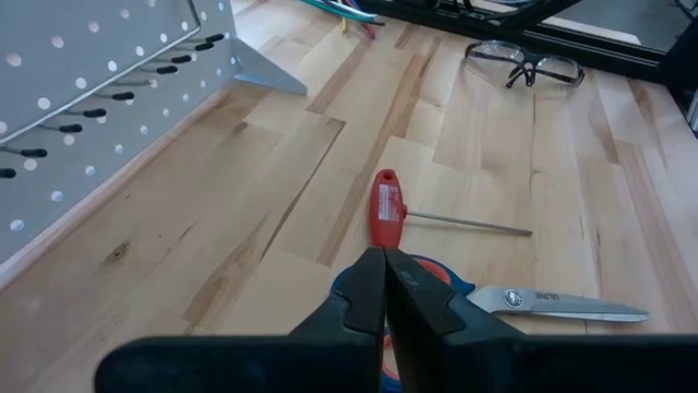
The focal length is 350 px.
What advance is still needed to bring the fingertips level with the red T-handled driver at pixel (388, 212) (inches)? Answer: Still 5.3 inches.
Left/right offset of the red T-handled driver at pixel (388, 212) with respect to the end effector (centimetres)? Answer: 1.5 centimetres right.
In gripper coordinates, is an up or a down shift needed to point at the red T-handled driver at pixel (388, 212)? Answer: Move the gripper down.
